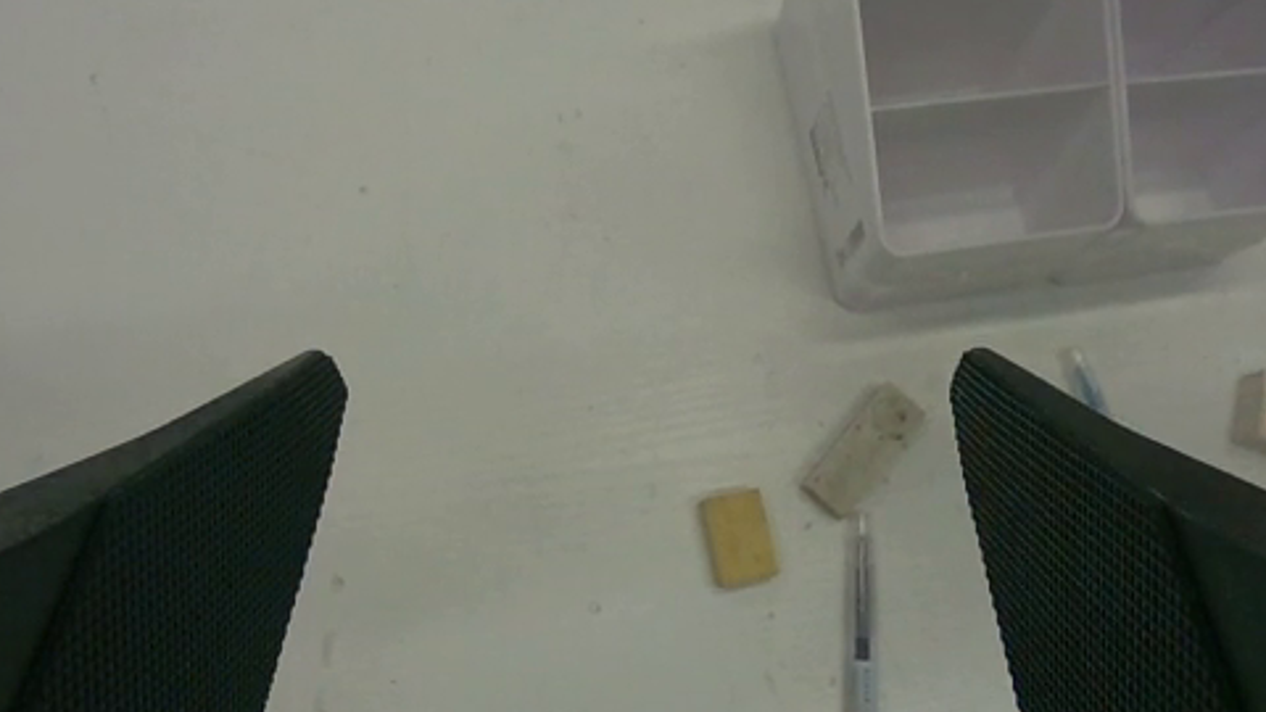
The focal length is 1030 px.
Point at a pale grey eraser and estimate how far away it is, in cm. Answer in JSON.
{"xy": [866, 449], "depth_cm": 39.6}
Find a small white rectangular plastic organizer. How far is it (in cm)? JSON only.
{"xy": [821, 119], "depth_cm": 40.9}
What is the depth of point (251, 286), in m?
0.402
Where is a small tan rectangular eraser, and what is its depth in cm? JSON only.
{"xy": [737, 536], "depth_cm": 37.8}
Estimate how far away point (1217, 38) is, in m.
0.444
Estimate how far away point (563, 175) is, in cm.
43.2
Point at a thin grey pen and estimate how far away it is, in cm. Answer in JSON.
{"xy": [858, 700], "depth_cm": 37.2}
